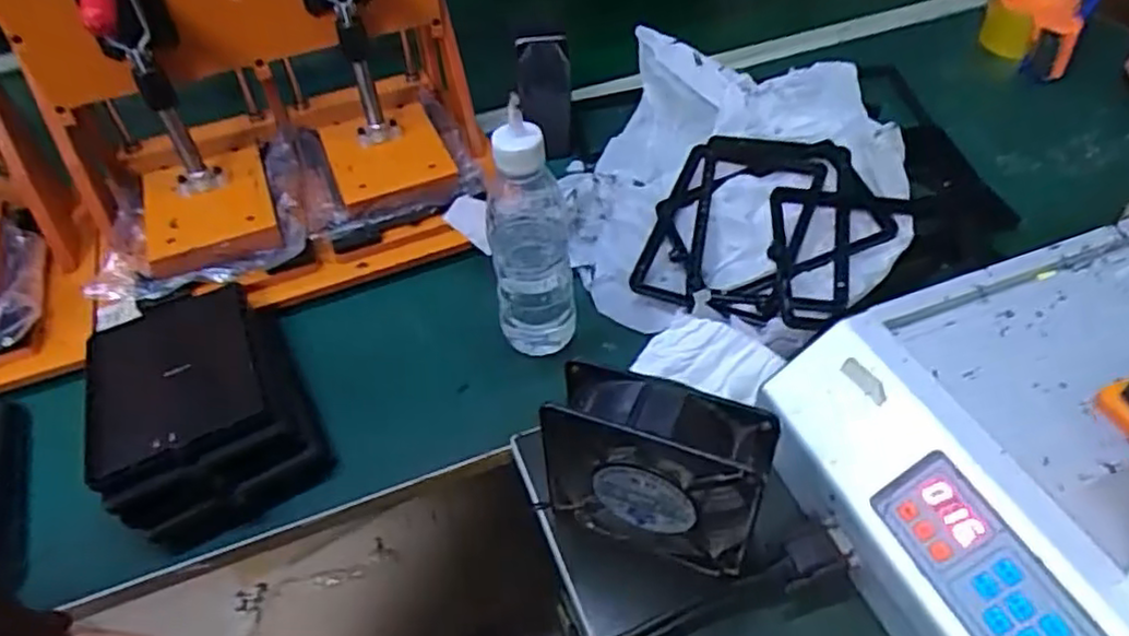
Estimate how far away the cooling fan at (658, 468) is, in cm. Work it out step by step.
Endpoints: (540, 425), (763, 494)
True size ≈ 13.2 cm
Apparent size = √((763 − 540)² + (494 − 425)²) = 233 px
Focal length ≈ 730 px
Distance from the camera = focal length × true size / apparent size = 730 × 13.2 / 233 = 41.4 cm
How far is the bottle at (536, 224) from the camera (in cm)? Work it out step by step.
Endpoints: (514, 122), (540, 357)
True size ≈ 16.9 cm
Apparent size = √((540 − 514)² + (357 − 122)²) = 236 px
Distance from the camera = focal length × true size / apparent size = 730 × 16.9 / 236 = 52.3 cm
